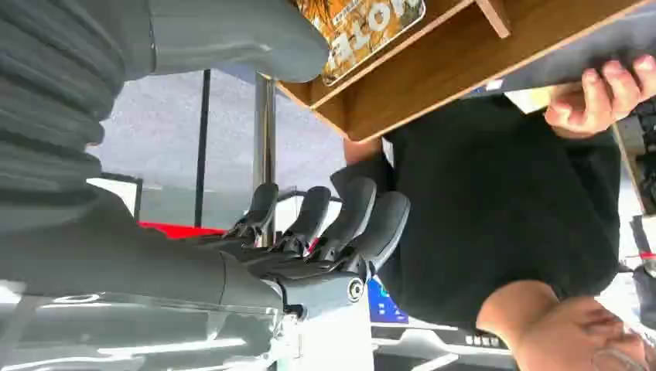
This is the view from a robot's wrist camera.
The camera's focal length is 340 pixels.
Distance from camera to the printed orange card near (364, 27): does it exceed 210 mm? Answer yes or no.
no

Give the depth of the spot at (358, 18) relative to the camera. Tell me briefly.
From where the picture was taken, the spot at (358, 18) is about 128 mm away.

